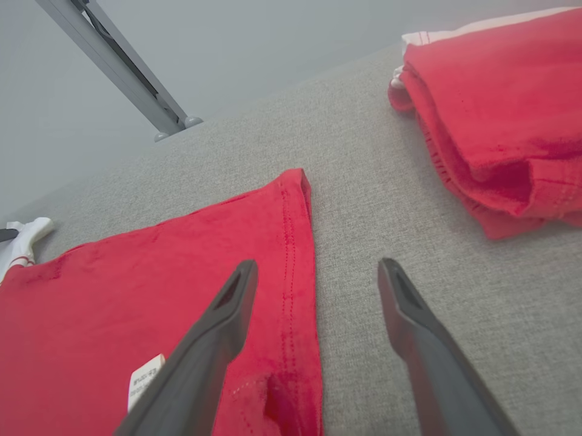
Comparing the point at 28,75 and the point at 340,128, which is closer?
the point at 340,128

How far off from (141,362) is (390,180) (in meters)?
0.172

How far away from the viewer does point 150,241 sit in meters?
0.226

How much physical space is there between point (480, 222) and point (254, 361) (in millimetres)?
121

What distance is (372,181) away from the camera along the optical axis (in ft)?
0.583

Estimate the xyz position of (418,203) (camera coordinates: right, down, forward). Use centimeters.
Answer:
(6.8, -0.8, 15.6)

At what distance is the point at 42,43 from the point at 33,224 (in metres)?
0.369

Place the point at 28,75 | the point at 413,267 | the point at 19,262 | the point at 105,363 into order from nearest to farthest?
1. the point at 413,267
2. the point at 105,363
3. the point at 19,262
4. the point at 28,75

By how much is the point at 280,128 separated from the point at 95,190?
228 mm

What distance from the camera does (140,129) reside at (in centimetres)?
64.2

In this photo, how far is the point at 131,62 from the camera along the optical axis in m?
0.542

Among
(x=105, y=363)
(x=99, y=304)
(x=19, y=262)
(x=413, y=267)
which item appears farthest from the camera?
(x=19, y=262)

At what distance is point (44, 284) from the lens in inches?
9.99

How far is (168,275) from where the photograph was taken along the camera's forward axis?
0.657 ft

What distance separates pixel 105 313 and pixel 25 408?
7.0cm

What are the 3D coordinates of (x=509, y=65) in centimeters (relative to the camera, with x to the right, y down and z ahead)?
(10.9, -7.7, 13.9)

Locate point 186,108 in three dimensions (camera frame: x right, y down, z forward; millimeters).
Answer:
(-211, -223, 623)

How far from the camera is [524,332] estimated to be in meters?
0.108

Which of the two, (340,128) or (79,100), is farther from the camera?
(79,100)

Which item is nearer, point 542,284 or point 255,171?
point 542,284

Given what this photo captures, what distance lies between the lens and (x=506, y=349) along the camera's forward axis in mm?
108

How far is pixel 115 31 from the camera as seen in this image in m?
0.497

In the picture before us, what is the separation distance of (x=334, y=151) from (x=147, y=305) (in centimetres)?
15.7
